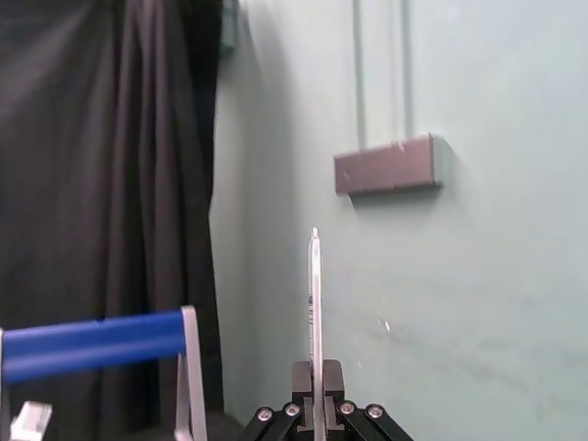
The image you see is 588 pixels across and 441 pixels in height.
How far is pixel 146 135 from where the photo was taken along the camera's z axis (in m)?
1.063

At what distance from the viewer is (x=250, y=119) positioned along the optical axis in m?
1.310

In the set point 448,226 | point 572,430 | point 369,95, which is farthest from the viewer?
point 369,95

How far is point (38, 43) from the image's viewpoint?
1169mm

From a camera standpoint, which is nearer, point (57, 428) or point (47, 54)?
point (57, 428)

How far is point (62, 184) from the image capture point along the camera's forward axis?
46.38 inches

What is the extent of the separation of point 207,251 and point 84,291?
416 mm

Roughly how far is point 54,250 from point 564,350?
1.247m

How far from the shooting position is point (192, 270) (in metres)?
1.018

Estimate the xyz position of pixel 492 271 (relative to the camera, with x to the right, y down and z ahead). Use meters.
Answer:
(0.325, 0.083, 0.655)

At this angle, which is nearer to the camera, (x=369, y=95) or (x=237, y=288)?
(x=369, y=95)

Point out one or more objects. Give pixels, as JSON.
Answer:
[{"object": "rod", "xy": [315, 302]}]

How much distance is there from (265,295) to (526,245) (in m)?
0.806

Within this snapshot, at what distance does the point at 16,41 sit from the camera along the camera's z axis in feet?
3.790

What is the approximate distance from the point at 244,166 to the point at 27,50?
71.1cm

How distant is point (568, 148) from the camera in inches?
22.26

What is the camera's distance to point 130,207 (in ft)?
3.672

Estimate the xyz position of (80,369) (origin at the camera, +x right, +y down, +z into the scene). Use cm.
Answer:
(-31.9, 22.2, 59.0)
